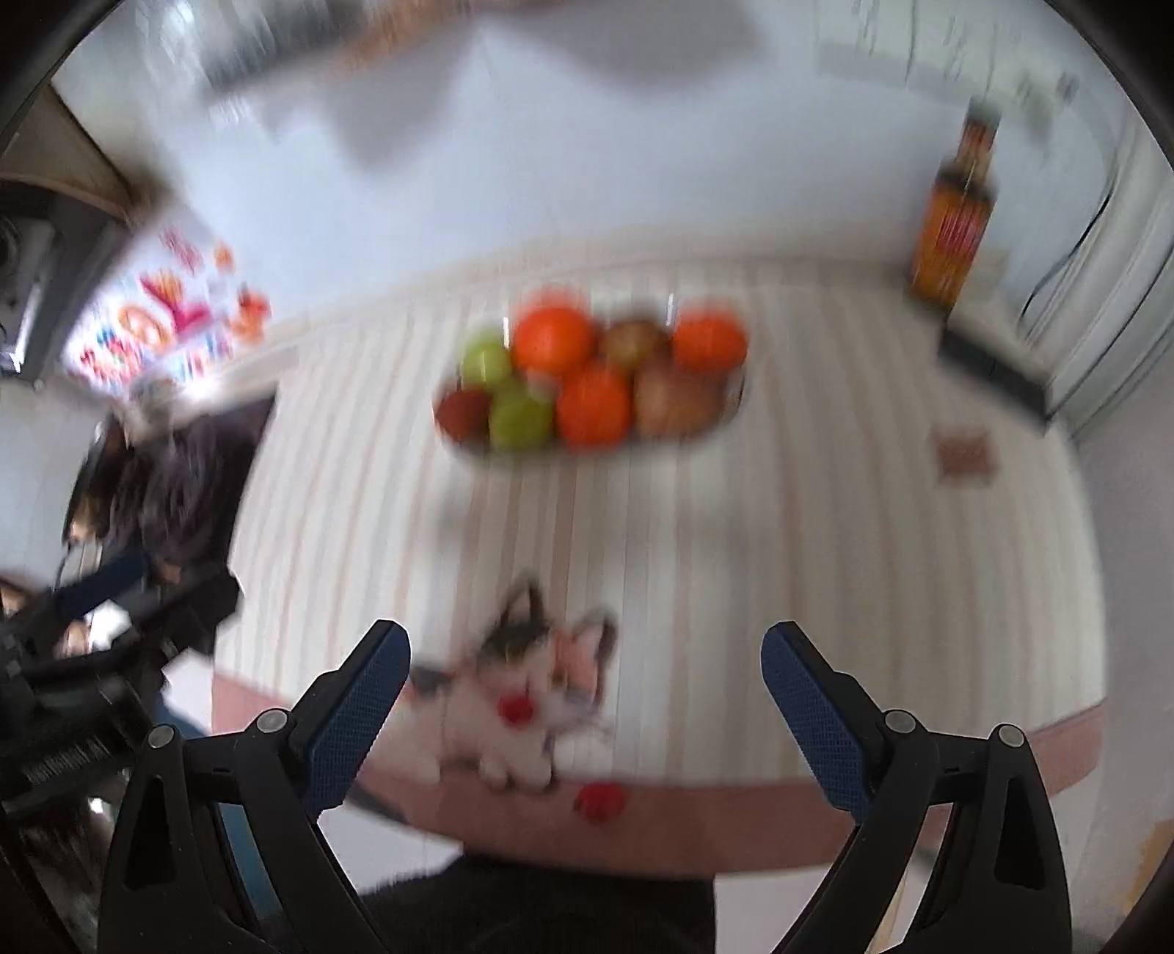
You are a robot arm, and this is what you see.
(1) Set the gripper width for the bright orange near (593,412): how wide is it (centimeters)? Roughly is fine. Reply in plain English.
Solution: The bright orange near (593,412) is approximately 6 cm in width.
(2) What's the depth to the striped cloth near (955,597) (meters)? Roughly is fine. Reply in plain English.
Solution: In camera coordinates, the striped cloth near (955,597) has a depth of 0.27 m.
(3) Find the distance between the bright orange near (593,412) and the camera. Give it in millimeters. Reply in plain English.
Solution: Looking through the camera, the bright orange near (593,412) is about 340 mm away.
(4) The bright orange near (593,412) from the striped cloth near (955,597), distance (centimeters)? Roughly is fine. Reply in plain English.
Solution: Taking depth into account, the bright orange near (593,412) and the striped cloth near (955,597) are 33 cm apart.
